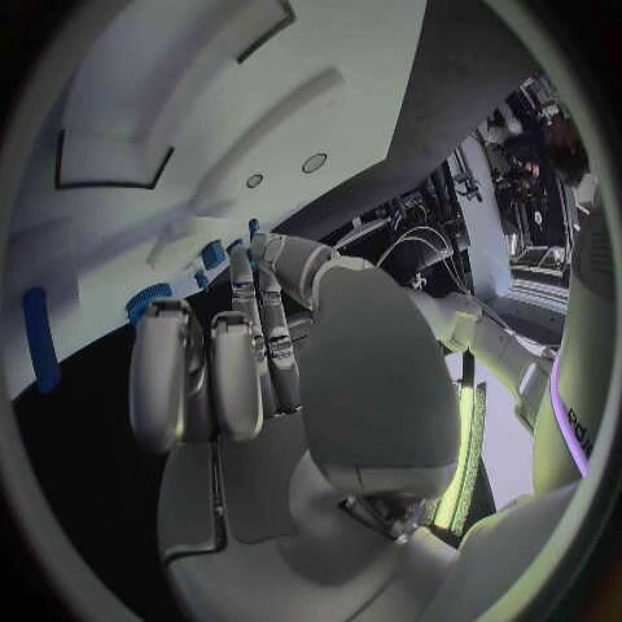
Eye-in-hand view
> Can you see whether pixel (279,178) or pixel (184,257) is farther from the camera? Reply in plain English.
Pixel (184,257) is the farther one.
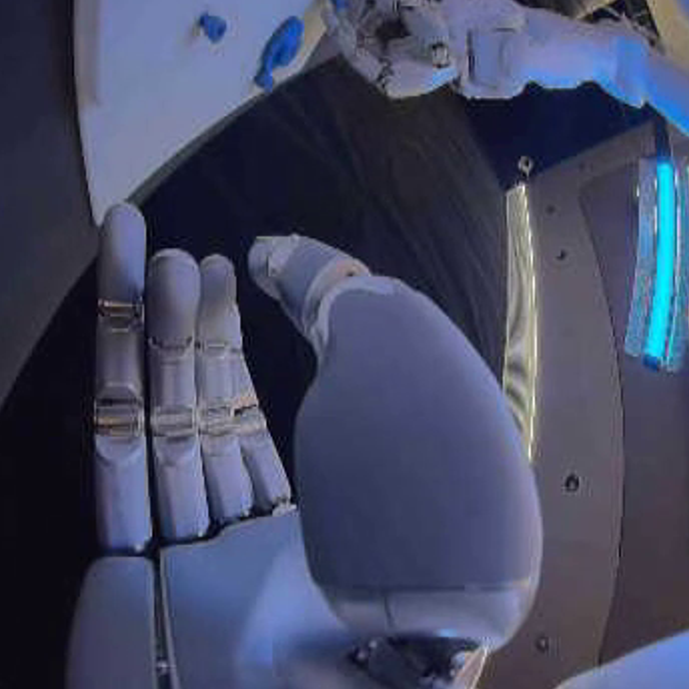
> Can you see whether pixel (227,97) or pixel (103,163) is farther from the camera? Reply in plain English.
Pixel (227,97) is the farther one.
